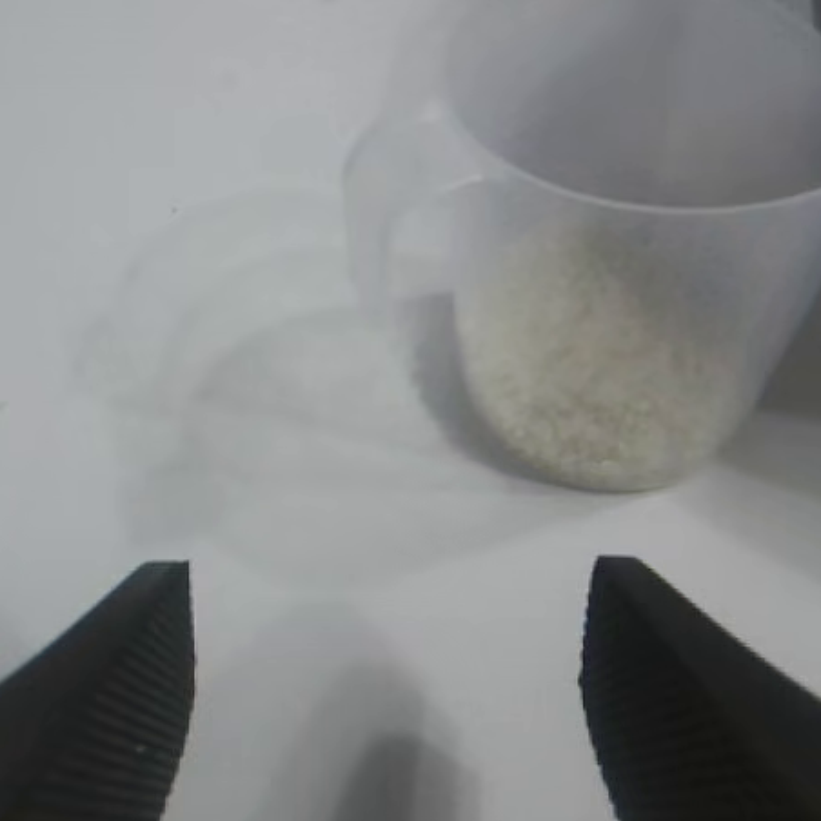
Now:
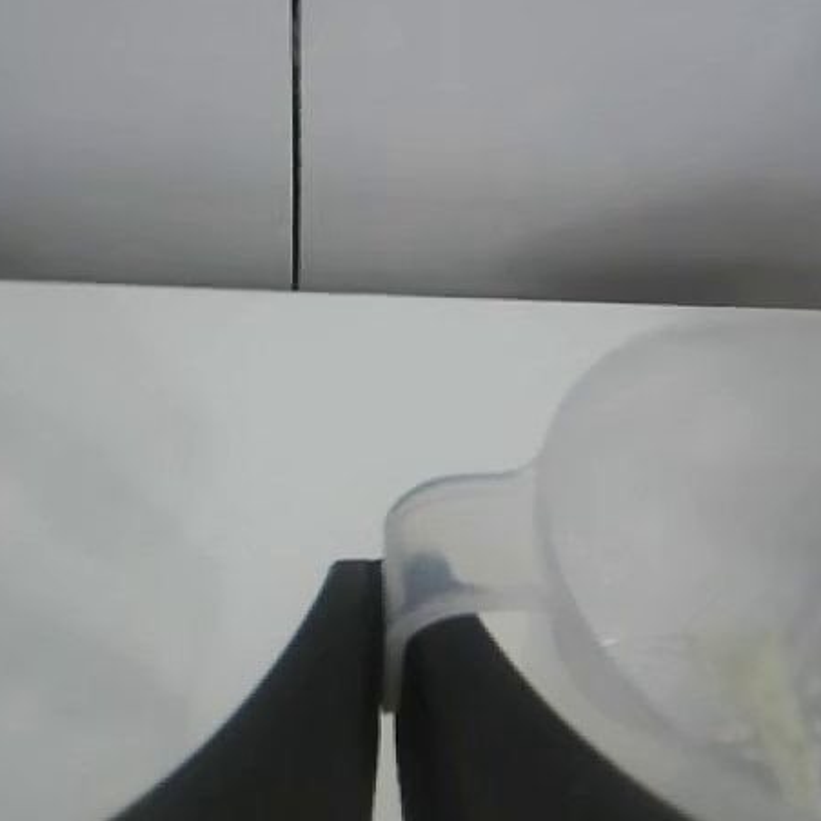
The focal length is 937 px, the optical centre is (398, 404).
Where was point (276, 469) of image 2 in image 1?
out of view
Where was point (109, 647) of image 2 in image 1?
out of view
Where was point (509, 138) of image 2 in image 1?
out of view
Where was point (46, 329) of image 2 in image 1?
out of view
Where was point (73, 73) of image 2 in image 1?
out of view
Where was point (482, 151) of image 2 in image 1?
out of view
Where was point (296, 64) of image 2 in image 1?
out of view
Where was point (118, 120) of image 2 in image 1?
out of view
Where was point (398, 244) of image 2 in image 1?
out of view
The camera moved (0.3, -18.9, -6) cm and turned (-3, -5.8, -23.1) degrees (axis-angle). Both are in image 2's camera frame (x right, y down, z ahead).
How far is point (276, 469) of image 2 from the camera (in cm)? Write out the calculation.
In image 1: out of view, so can't triangulate
Depth: about 36.7 cm
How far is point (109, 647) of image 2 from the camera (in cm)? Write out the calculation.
In image 1: out of view, so can't triangulate
Depth: about 31.7 cm
